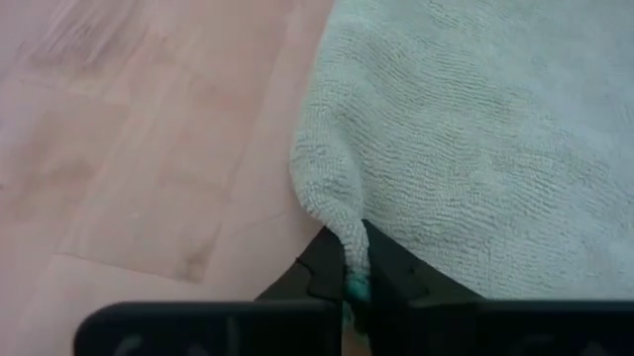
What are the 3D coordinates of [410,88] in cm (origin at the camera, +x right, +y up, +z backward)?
(3.7, 3.7, -12.8)

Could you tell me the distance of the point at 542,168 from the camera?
124mm

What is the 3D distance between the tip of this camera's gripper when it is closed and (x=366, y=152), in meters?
0.03

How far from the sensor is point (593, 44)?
15.0cm

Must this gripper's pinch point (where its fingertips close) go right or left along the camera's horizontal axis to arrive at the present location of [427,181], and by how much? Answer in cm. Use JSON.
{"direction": "right", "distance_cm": 2.9}

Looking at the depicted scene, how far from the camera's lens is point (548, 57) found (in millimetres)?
143

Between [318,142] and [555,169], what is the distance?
9.4 cm

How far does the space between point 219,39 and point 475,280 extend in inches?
5.10

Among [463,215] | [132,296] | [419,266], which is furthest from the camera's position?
[463,215]

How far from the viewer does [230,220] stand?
10.3 centimetres

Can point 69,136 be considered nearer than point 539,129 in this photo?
Yes

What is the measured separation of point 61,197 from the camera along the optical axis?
0.10m

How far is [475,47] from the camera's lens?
0.452 feet

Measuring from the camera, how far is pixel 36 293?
0.292ft

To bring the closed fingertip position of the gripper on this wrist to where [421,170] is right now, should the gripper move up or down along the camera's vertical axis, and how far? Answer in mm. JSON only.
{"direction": "up", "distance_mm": 23}

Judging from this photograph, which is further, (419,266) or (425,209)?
(425,209)

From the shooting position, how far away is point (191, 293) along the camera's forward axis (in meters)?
0.10

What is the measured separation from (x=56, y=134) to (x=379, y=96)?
0.370ft

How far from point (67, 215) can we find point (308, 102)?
8.5 cm

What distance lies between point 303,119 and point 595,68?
139mm

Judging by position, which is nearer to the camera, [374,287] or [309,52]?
[374,287]

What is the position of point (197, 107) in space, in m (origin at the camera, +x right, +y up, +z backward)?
(-0.044, 0.026, -0.115)

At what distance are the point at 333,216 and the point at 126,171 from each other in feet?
0.23

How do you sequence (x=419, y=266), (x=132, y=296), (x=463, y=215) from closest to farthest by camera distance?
(x=419, y=266)
(x=132, y=296)
(x=463, y=215)

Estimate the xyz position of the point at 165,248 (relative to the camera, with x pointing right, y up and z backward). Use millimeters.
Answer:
(-47, -21, -98)

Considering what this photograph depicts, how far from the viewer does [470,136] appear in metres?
0.12

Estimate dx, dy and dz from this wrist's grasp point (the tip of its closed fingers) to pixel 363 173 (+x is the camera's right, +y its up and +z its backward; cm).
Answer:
(0.5, 2.2, -0.5)
